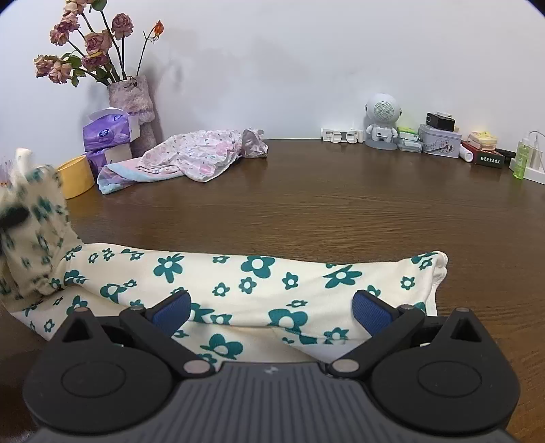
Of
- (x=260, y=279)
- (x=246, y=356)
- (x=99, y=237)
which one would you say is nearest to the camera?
(x=246, y=356)

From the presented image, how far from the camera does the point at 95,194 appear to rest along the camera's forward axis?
450 mm

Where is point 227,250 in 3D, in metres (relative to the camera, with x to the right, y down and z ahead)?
(-0.047, 0.020, 0.260)

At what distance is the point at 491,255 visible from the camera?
210mm

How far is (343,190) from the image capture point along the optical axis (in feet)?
1.170

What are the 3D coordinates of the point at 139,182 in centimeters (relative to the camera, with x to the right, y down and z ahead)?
(-26.7, -9.9, 45.4)

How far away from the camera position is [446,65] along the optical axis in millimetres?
425

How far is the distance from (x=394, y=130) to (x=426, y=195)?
0.890 feet

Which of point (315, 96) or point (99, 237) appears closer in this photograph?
point (99, 237)

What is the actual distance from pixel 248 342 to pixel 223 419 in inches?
4.72

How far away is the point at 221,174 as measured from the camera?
445 mm

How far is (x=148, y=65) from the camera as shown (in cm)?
57.8

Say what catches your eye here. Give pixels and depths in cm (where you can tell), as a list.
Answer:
- brown table (340, 211): 30.7 cm
- green bottle (523, 158)
- yellow mug (75, 179): 44.4 cm
- pink floral garment (193, 159): 44.8 cm

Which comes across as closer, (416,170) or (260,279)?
(260,279)

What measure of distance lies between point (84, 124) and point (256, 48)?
723 millimetres

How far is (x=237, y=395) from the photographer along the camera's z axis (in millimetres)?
45

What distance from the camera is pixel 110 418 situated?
1.22 inches

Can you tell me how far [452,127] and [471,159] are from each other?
0.300 ft
